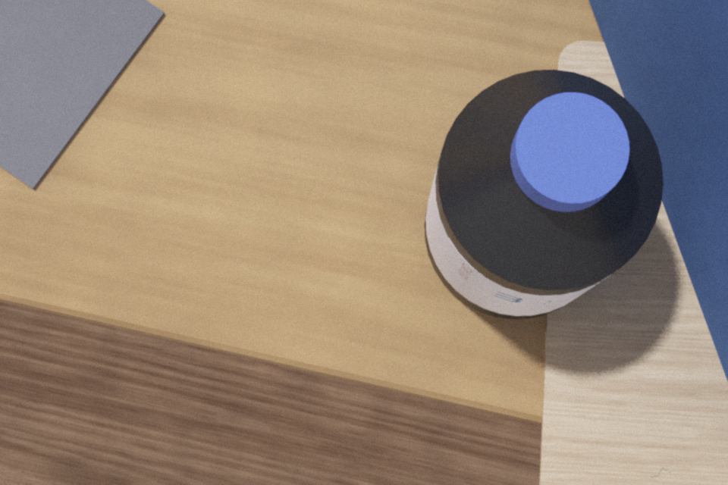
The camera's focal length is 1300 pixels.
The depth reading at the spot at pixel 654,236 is 477 mm.
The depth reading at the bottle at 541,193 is 342 mm.
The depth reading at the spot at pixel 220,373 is 1358 mm.
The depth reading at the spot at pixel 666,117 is 442 mm.
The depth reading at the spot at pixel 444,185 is 382 mm.
